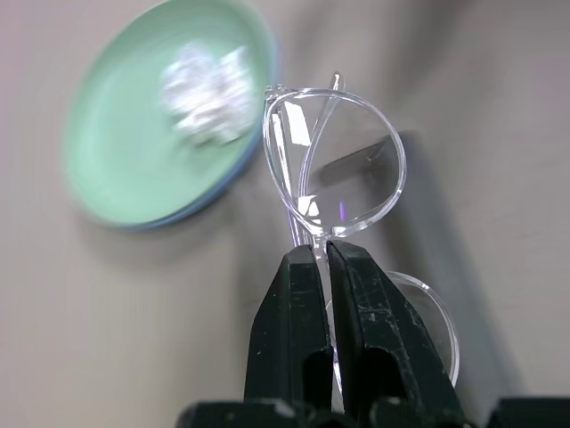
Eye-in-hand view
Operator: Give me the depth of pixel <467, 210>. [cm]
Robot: 17.3 centimeters
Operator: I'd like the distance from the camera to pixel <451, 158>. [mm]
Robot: 183 millimeters
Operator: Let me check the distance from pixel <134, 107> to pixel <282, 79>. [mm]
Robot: 134 millimeters
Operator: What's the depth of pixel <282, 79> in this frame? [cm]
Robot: 23.9 centimeters
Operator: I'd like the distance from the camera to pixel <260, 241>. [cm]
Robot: 21.5 centimeters
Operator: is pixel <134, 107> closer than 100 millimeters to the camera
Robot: no
